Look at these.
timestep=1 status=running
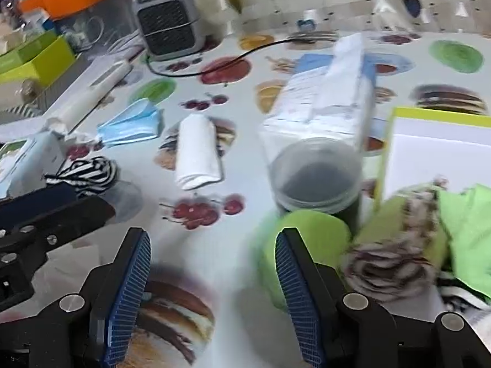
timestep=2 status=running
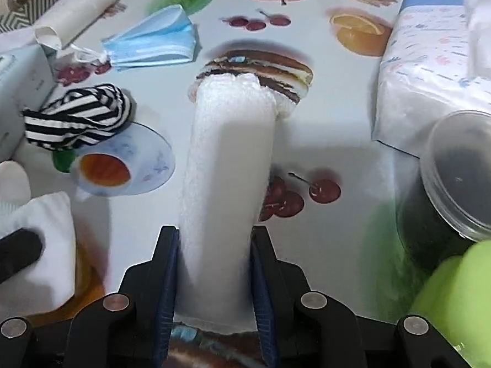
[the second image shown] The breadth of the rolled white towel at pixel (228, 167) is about 3 centimeters.
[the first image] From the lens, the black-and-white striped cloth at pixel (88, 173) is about 37 centimeters away.
